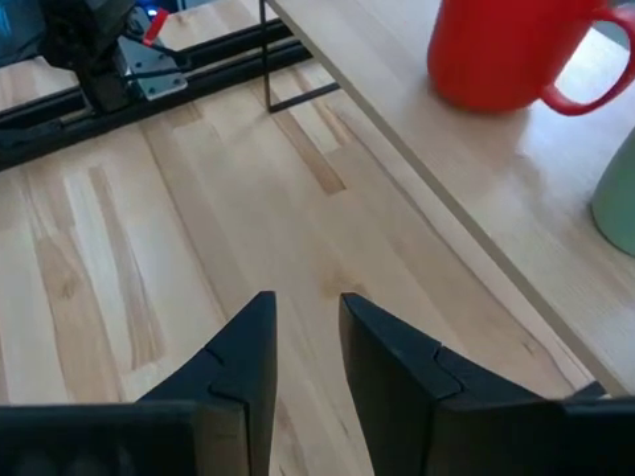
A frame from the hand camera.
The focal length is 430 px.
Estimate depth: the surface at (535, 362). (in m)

0.362

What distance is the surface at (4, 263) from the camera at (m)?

0.388

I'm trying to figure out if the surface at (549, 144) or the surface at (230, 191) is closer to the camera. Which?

surface at (549, 144)

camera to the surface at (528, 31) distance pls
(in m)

0.246

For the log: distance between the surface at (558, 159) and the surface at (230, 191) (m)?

0.288

